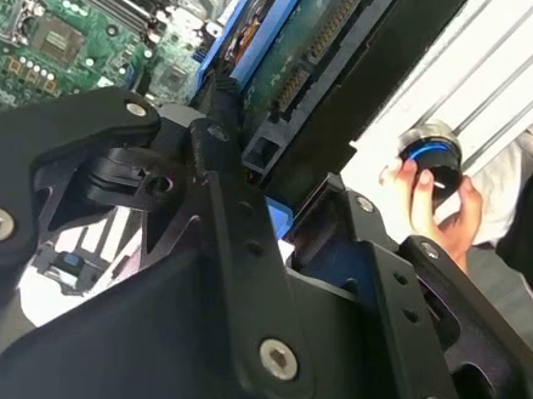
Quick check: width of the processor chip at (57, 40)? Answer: 4.2 centimetres
